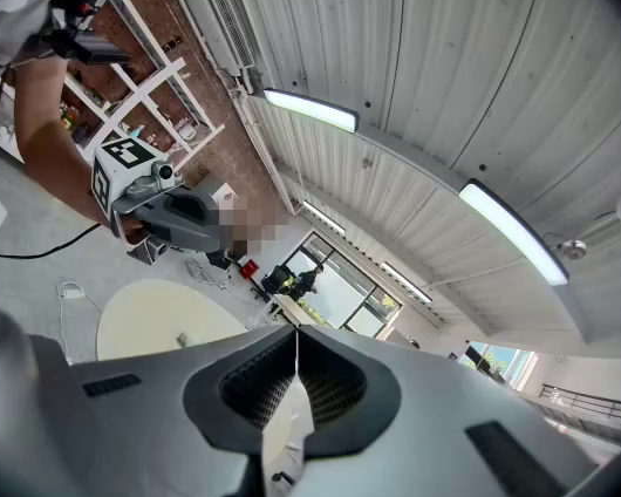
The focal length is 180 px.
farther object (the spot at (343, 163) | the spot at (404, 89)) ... The spot at (343, 163).
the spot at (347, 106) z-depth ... 1.60 m.
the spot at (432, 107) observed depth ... 1.05 m.
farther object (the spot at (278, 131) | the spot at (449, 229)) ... The spot at (278, 131).
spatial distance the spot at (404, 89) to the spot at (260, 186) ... 3.41 m.
